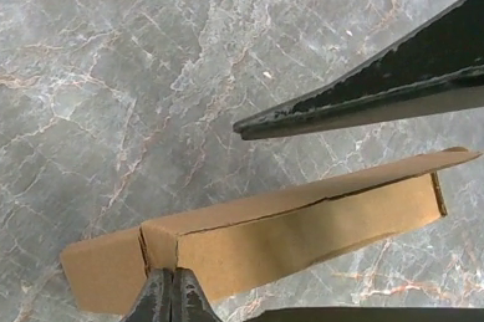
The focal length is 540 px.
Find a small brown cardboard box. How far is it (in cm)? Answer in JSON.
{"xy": [245, 241], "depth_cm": 16.5}
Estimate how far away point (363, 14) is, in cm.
33.3
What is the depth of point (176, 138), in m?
0.259
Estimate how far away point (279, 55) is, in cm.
29.7
